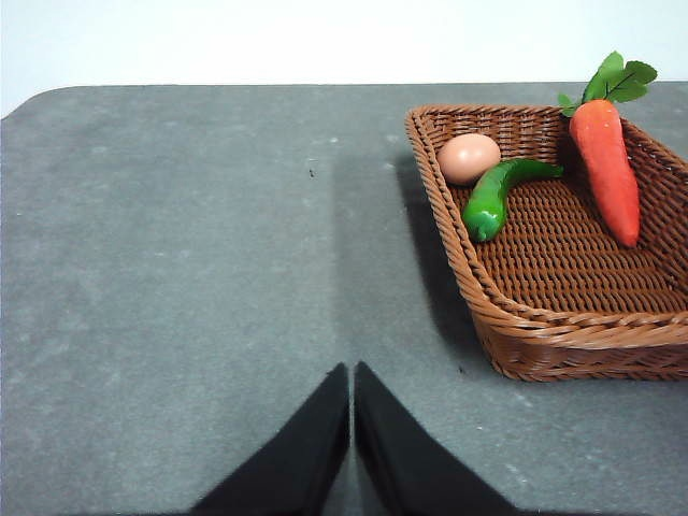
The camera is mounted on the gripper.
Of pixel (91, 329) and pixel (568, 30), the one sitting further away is pixel (568, 30).
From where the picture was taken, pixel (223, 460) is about 0.23 m away.
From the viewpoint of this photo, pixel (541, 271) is 0.33 m away.
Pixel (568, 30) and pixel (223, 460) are 0.73 m apart.
